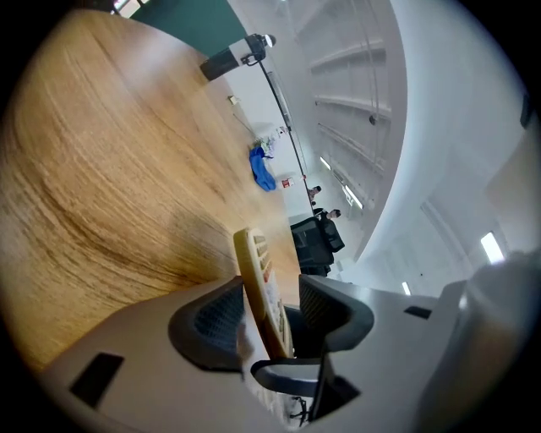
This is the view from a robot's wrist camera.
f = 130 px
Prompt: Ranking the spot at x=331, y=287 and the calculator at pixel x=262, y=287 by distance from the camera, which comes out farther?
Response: It's the calculator at pixel x=262, y=287.

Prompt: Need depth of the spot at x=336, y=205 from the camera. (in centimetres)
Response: Its depth is about 469.1 centimetres.

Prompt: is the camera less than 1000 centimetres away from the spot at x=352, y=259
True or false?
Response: True.

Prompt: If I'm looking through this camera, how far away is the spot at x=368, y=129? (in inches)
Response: The camera is 94.2 inches from the spot at x=368, y=129.

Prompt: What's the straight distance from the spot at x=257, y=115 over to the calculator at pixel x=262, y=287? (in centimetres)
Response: I get 83.7 centimetres.

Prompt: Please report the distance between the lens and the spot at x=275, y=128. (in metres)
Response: That's 0.625 metres.

